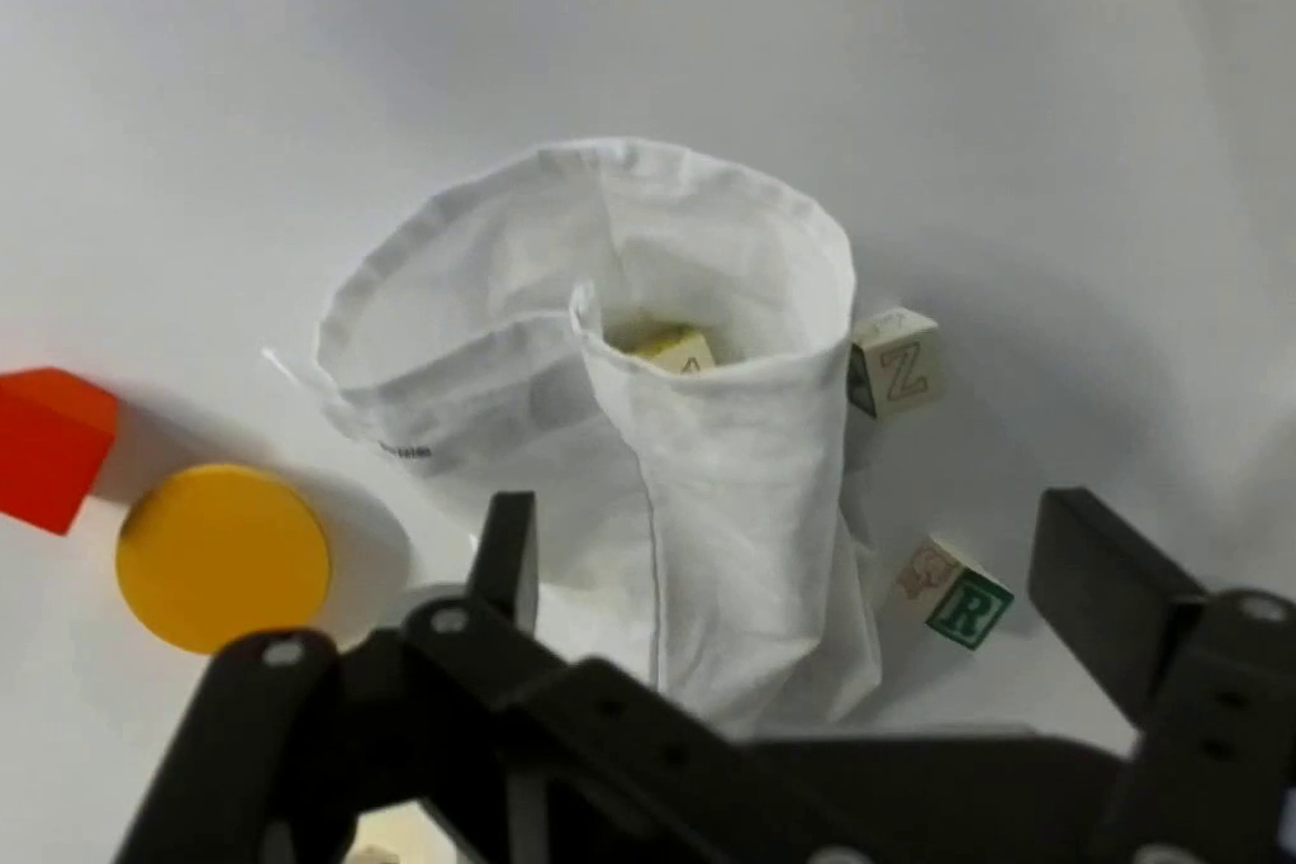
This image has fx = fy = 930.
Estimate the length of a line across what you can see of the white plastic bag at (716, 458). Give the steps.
Actual size ≈ 22.5 cm
Opposite edges: (453, 187), (873, 621)
Apparent size = √((873 - 453)² + (621 - 187)²) = 604 px
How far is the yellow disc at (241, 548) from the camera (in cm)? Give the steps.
Actual size ≈ 7.1 cm
Opposite edges: (118, 584), (321, 525)
Apparent size = √((321 - 118)² + (584 - 525)²) = 211 px
Distance = focal length · actual size / apparent size = 930 · 7.1 / 211 = 31.3 cm
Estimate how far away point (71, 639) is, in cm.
34.9
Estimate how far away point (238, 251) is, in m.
0.317
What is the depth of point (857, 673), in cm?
36.5
